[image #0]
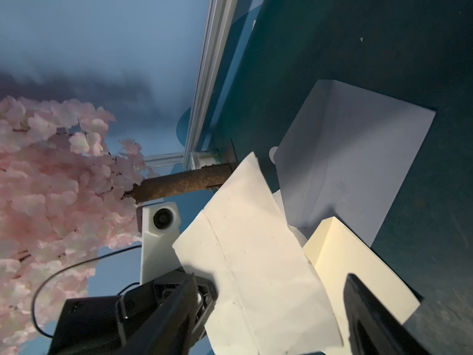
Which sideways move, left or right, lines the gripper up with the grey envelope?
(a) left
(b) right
(b)

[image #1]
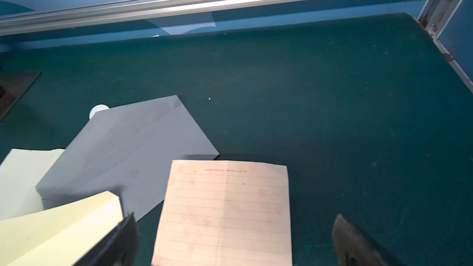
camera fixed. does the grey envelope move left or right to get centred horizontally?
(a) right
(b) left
(a)

